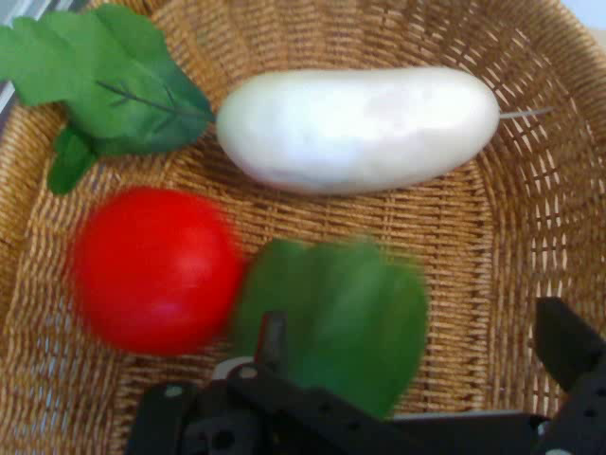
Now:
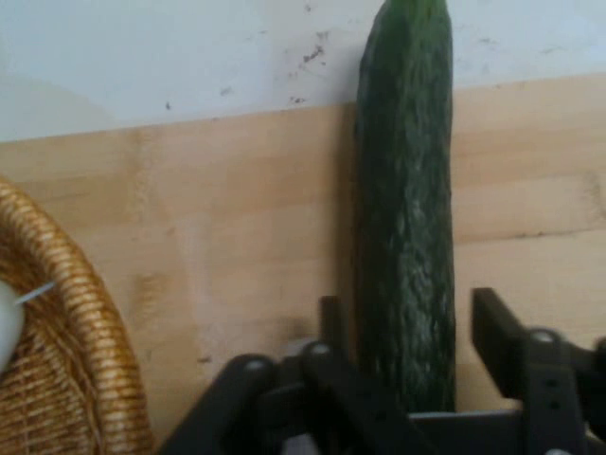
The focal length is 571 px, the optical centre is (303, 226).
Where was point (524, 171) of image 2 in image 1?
out of view
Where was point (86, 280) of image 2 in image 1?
out of view
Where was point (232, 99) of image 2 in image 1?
out of view
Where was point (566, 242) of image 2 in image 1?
out of view
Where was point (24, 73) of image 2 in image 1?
out of view
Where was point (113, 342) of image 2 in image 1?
out of view
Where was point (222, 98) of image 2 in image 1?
out of view
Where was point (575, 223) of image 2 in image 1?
out of view
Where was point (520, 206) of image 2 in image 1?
out of view
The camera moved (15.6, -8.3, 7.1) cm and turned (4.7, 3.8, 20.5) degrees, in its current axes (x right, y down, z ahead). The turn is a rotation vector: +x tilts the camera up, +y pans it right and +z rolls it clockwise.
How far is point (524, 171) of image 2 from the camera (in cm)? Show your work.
Match in image 1: out of view, so can't triangulate
Depth by eye ≈ 24.3 cm
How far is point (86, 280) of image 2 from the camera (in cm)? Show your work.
Match in image 1: out of view, so can't triangulate
Depth by eye ≈ 16.7 cm
